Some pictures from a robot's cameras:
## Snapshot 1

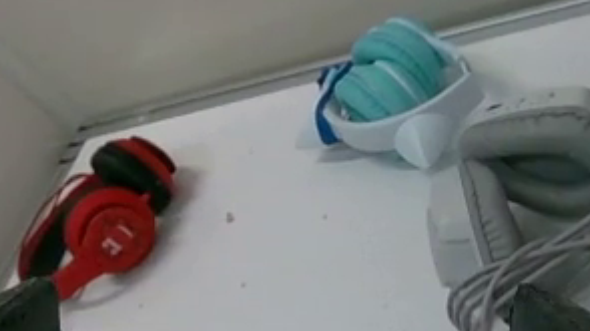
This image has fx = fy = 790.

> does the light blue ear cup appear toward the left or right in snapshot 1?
right
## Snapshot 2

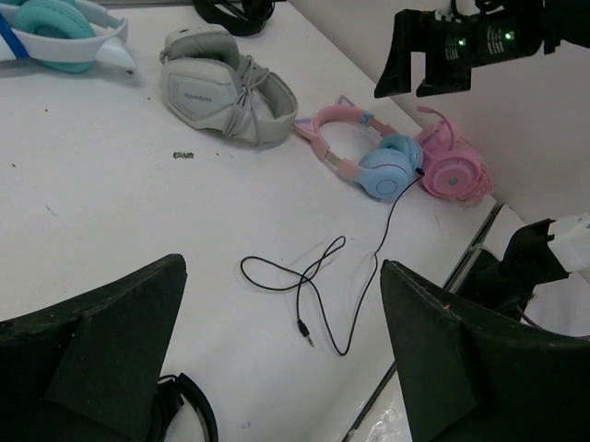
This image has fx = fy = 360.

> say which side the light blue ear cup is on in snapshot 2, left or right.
right
